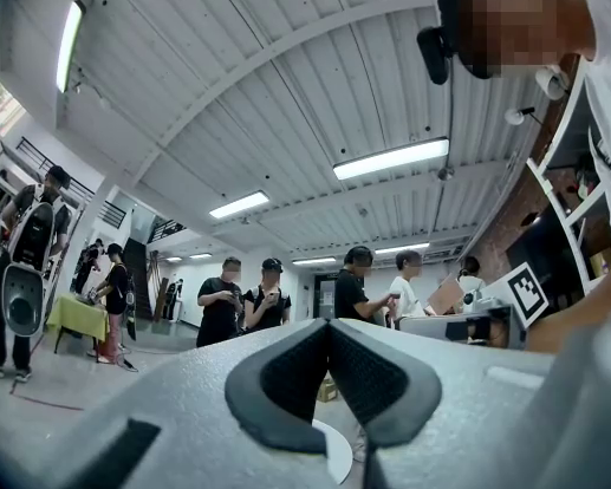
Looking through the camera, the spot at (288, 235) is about 4.44 metres away.
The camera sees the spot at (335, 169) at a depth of 1.82 metres.
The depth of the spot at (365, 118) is 1.59 metres.
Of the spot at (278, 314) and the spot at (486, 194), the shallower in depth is the spot at (278, 314).
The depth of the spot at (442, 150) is 1.34 metres.
